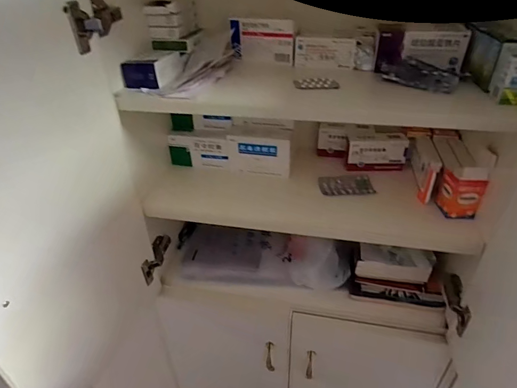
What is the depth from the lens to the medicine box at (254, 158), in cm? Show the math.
Edges: (228, 152), (290, 159)
Real span across the view ≈ 13.0 cm
Span in the image = √((290 - 228)² + (159 - 152)²) = 62 px
Focal length ≈ 350 px
Distance from the camera = focal length × real span / span in the image = 350 × 13.0 / 62 = 73.4 cm
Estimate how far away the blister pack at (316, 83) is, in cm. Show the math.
Edges: (293, 84), (339, 83)
Real span across the view ≈ 7.4 cm
Span in the image = √((339 - 293)² + (84 - 83)²) = 46 px
Distance from the camera = focal length × real span / span in the image = 350 × 7.4 / 46 = 56.3 cm
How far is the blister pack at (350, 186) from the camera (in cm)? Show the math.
Edges: (318, 186), (372, 184)
Real span across the view ≈ 10.9 cm
Span in the image = √((372 - 318)² + (186 - 184)²) = 54 px
Distance from the camera = focal length × real span / span in the image = 350 × 10.9 / 54 = 70.6 cm
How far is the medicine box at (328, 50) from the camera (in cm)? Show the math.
Edges: (294, 50), (355, 53)
Real span across the view ≈ 11.2 cm
Span in the image = √((355 - 294)² + (53 - 50)²) = 61 px
Distance from the camera = focal length × real span / span in the image = 350 × 11.2 / 61 = 64.3 cm
